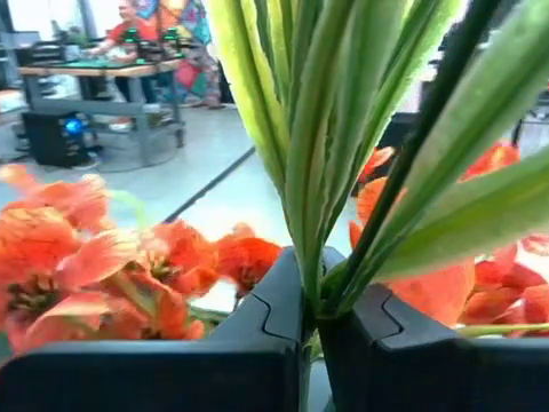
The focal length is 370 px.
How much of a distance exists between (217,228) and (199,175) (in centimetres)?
88.3

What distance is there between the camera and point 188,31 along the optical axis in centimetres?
445.5

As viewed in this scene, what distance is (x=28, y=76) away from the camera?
135.58 inches

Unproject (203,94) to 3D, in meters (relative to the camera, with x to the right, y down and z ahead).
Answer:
(-0.989, -1.548, 5.153)

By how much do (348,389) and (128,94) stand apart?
361.5cm

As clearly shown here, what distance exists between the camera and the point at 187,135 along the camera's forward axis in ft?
13.50

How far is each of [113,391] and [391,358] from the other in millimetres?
36

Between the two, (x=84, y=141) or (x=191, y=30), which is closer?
(x=84, y=141)

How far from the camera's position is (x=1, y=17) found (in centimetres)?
366.7

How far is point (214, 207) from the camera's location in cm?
263.6

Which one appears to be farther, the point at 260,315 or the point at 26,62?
the point at 26,62

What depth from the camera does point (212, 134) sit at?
13.611 feet

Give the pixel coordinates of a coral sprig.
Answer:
(89, 269)

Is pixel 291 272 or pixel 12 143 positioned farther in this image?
pixel 12 143

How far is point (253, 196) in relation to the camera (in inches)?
109.29

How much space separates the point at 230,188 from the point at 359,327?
2.87 m

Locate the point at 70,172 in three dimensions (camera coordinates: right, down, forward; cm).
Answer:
(-174.6, -29.1, 319.8)

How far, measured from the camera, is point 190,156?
11.558ft
